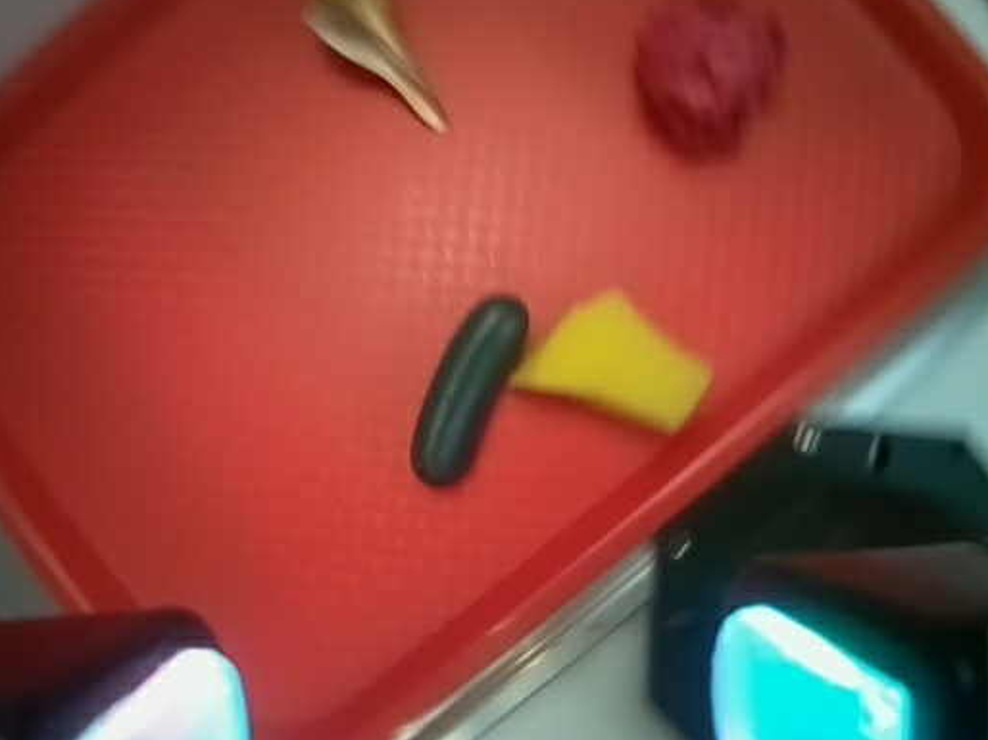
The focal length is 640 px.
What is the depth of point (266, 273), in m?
0.23
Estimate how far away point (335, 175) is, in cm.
23.3
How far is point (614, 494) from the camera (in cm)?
22.6
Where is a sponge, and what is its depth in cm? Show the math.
Pixel: (606, 360)
Edge pixels: (554, 329), (678, 430)
Span in pixels = √((678 − 554)² + (430 − 329)²) = 160 px
Physical span ≈ 5.1 cm
Depth = focal length × physical span ÷ span in pixels = 640 × 5.1 ÷ 160 = 20.4 cm
